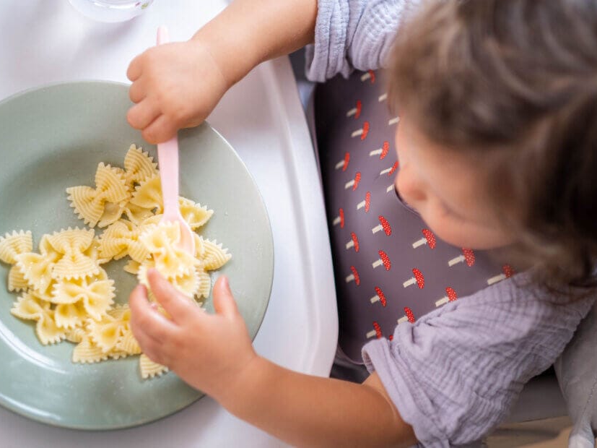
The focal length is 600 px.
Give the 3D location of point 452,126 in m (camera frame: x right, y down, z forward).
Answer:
(0.11, -0.07, 0.44)

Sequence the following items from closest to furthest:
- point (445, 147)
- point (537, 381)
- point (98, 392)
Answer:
point (445, 147)
point (98, 392)
point (537, 381)

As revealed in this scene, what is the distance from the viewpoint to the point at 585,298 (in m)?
0.60

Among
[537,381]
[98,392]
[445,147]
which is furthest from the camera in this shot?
[537,381]

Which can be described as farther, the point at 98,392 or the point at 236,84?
the point at 236,84

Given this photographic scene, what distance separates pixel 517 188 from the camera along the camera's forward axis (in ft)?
1.48

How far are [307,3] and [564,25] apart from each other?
14.2 inches

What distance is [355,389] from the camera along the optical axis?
0.62 m

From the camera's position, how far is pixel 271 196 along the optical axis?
0.70 meters

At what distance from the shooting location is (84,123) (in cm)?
63

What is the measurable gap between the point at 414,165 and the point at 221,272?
0.76ft

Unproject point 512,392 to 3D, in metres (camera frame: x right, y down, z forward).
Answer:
(0.22, 0.17, 0.62)

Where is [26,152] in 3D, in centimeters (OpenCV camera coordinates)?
(-28, -7, 61)

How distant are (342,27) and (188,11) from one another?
7.4 inches

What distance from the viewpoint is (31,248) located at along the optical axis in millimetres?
606

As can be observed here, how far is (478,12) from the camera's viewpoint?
427 millimetres

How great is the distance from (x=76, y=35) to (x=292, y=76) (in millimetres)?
256

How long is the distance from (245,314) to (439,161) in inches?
10.1

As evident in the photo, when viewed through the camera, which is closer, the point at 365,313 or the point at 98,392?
the point at 98,392

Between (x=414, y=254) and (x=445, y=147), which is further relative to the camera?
(x=414, y=254)

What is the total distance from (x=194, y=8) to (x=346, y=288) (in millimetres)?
399

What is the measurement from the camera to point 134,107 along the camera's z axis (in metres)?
0.62

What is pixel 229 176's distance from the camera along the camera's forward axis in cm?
63
